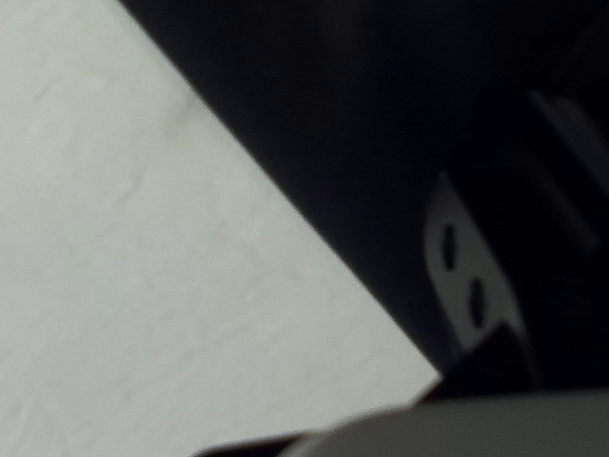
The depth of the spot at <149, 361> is 205 millimeters.
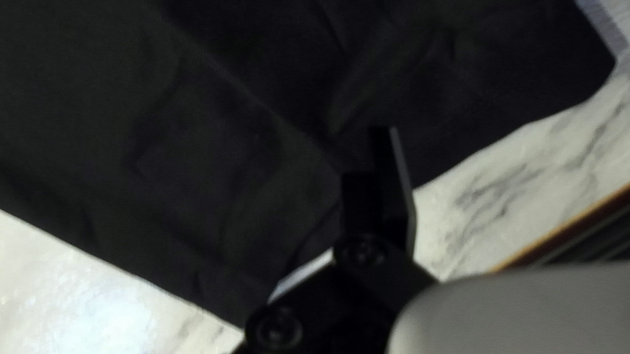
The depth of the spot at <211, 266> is 264 millimeters.
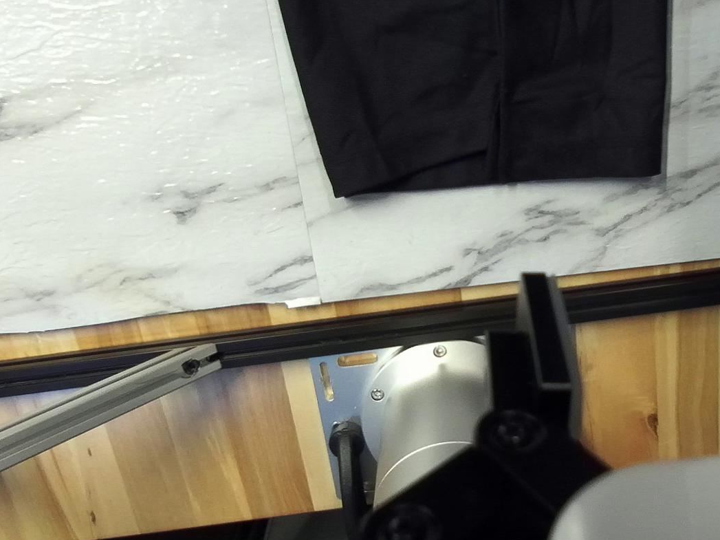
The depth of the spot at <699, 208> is 458 millimeters.
